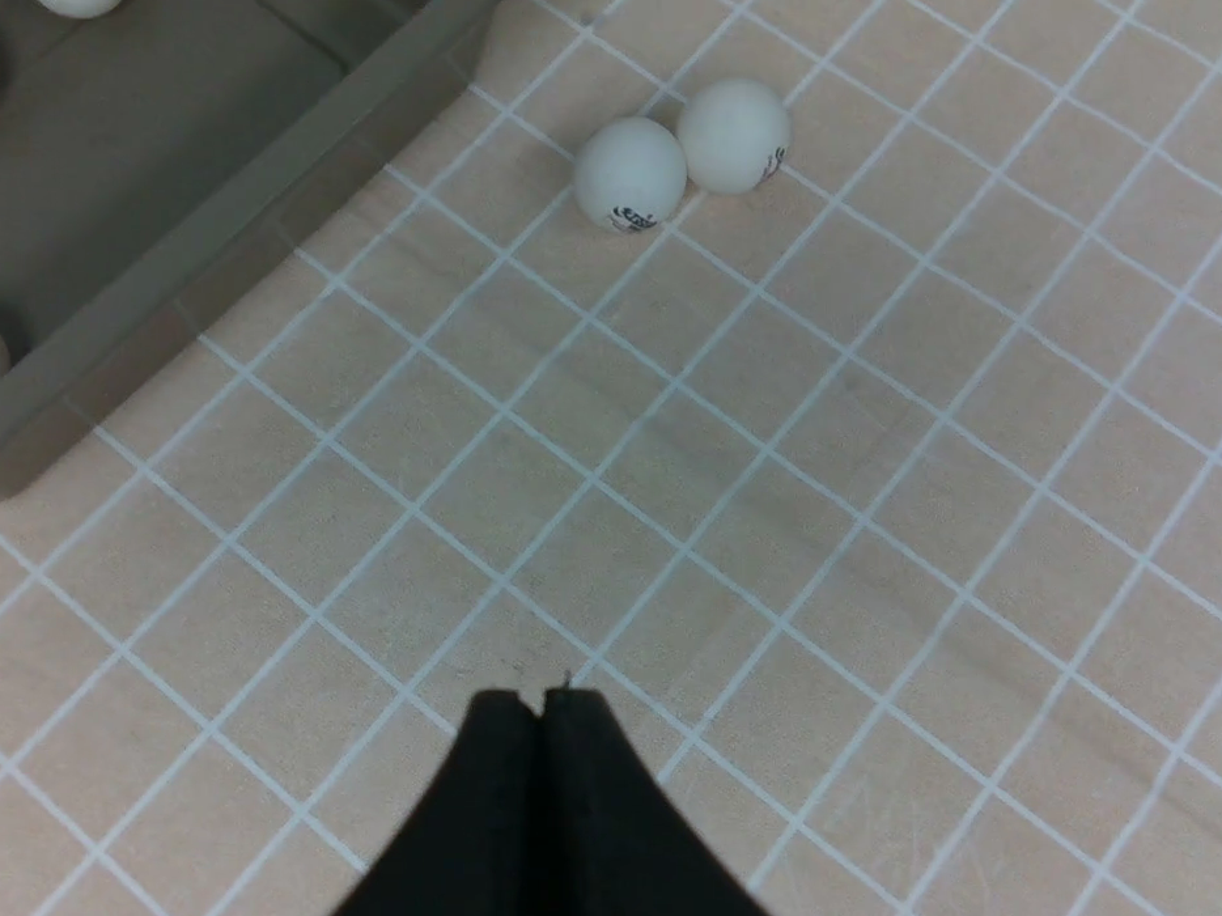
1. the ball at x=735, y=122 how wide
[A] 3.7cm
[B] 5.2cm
A
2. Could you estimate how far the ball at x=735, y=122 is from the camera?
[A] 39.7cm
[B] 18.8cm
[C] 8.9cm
A
